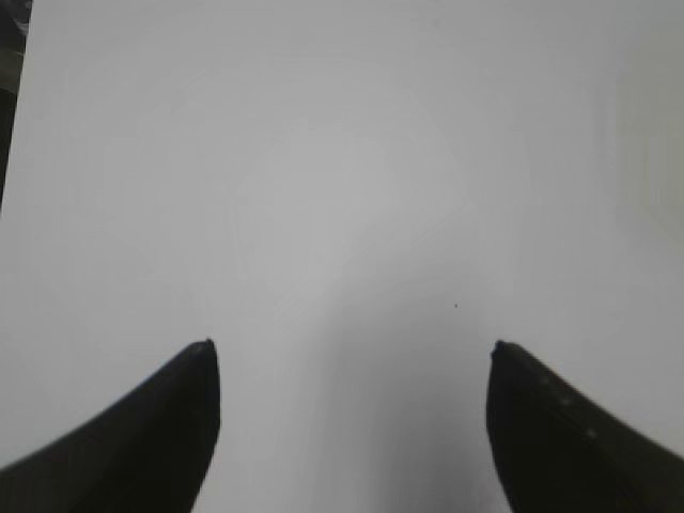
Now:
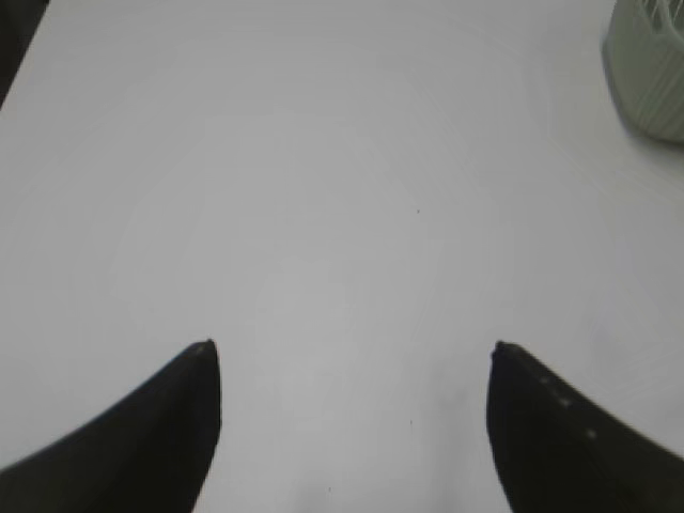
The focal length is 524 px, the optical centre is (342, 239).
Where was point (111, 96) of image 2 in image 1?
[125, 133]
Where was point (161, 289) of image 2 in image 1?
hidden
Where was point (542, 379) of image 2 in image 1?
on the gripper
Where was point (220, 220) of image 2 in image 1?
[260, 293]
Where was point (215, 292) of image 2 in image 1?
[262, 374]
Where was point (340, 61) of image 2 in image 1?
[380, 75]
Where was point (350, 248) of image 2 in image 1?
[392, 325]
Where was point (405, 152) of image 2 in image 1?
[453, 206]
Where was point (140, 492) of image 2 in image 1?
on the gripper
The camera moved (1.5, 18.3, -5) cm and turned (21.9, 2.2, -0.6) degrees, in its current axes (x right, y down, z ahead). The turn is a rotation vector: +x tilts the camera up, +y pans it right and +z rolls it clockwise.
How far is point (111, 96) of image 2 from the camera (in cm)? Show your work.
Match in image 1: (125, 133)
Lens distortion: small
Without the rotation = (125, 133) rotated by (-21.9, -2.2, 0.6) degrees = (102, 333)
Parallax in y = 333 − 96 = 237 px
Pixels from centre = 333 − 239 = 94 px
Depth = (focal length × move down − pixels from centre × move ahead) / parallax = (524 × 18.3 − 94 × (-5)) / 237 = (9589.2 − (-470)) / 237 = 10059.2 / 237 = 42.4 cm
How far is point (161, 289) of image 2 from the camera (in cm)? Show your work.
Match in image 1: hidden, so can't triangulate
Estimated depth ≈ 34.7 cm
